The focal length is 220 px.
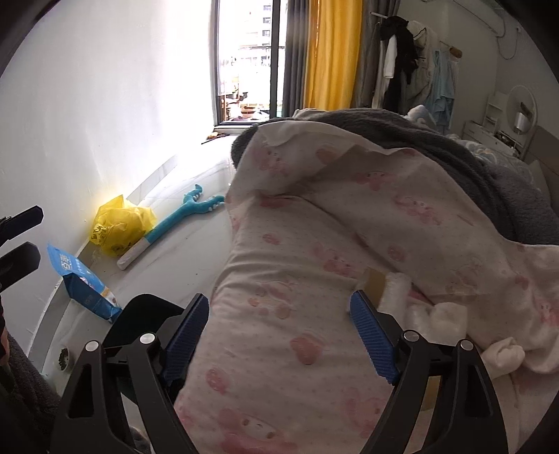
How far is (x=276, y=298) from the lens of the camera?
22.1 centimetres

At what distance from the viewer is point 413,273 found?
236 mm

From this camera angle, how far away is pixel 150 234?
0.85m

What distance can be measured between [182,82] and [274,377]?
6.110 ft

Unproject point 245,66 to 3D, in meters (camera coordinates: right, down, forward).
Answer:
(-0.394, -1.998, 1.927)

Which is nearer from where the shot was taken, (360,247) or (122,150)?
(360,247)

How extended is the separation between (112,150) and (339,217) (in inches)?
44.93

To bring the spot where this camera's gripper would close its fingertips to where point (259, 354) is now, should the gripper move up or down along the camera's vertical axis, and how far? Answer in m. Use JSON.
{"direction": "down", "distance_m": 0.072}

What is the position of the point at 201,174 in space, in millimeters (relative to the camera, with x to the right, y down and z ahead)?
(-528, -416, 1352)

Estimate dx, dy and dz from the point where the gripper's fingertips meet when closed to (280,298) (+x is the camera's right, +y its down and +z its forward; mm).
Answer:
(1, 30, 91)

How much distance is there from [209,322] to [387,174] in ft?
0.99

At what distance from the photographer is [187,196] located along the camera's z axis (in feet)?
3.54

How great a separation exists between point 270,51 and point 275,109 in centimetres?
64.3

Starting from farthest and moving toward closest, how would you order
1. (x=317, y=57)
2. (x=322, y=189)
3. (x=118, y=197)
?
(x=317, y=57) → (x=118, y=197) → (x=322, y=189)

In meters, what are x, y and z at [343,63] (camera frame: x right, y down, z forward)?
(0.528, -1.417, 1.279)

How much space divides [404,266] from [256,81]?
2864mm

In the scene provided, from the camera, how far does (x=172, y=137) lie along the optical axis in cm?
133.9

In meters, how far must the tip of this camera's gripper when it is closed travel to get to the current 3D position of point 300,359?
0.09

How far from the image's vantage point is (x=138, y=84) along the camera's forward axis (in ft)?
2.65

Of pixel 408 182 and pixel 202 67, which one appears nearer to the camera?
pixel 408 182

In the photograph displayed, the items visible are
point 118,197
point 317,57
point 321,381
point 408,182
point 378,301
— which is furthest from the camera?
point 317,57

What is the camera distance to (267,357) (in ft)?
0.56

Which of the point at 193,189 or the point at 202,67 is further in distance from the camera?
the point at 202,67

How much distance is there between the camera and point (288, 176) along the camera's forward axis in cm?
30.7

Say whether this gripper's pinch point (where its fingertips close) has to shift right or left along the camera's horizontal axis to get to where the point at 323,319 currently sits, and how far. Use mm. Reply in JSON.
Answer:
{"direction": "right", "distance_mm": 44}

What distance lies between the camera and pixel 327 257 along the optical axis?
268 millimetres

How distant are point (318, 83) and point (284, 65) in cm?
32.1
